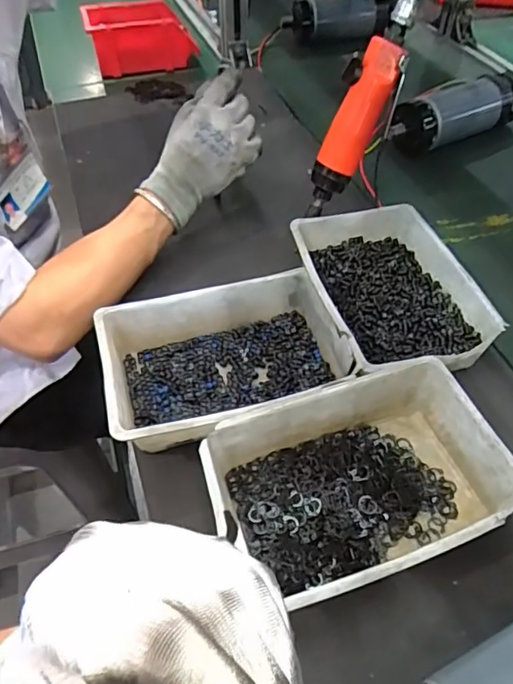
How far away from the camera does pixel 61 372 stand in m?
0.69

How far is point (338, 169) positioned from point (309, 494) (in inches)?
13.52

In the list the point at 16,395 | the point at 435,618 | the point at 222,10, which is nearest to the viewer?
the point at 435,618

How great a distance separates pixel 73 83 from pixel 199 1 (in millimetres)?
474

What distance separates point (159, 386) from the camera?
0.49 meters

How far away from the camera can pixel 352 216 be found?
22.96 inches

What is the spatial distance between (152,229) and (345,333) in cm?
23.5

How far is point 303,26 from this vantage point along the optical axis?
1058mm

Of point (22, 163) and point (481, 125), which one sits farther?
point (481, 125)

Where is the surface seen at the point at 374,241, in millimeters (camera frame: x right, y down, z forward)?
(131, -111, 601)

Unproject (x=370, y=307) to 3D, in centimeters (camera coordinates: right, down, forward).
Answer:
(11.3, -3.4, 53.7)

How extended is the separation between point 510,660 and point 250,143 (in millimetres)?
509

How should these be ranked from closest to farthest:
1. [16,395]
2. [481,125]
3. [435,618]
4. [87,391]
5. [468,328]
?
[435,618] < [468,328] < [16,395] < [87,391] < [481,125]

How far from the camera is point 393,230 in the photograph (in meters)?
0.60

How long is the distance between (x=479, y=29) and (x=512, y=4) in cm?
12.3

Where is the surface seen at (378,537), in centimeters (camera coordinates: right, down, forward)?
(8.9, 14.3, 38.6)

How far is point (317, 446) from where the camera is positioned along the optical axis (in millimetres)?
438

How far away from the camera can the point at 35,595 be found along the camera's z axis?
0.567 ft

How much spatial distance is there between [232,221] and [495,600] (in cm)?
50.4

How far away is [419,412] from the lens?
1.504ft

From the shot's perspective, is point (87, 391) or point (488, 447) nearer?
point (488, 447)

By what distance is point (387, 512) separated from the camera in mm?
397

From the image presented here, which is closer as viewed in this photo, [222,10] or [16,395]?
[16,395]
